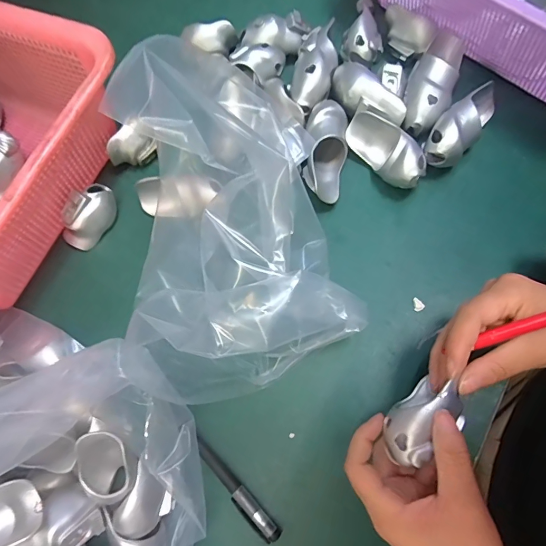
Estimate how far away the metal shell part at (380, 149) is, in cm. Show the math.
Edge pixels: (352, 118), (419, 178)
Real size ≈ 7.9 cm
Size in the image = √((419 - 352)² + (178 - 118)²) = 90 px
Focal length ≈ 380 px
Depth = focal length × real size / size in the image = 380 × 7.9 / 90 = 33.4 cm
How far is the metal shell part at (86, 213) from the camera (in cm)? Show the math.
Edge pixels: (90, 185), (90, 249)
Real size ≈ 5.6 cm
Size in the image = 249 - 185 = 64 px
Depth = focal length × real size / size in the image = 380 × 5.6 / 64 = 33.2 cm
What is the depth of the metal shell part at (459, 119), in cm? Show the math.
Edge pixels: (494, 83), (425, 158)
Real size ≈ 9.0 cm
Size in the image = √((494 - 425)² + (158 - 83)²) = 102 px
Depth = focal length × real size / size in the image = 380 × 9.0 / 102 = 33.5 cm
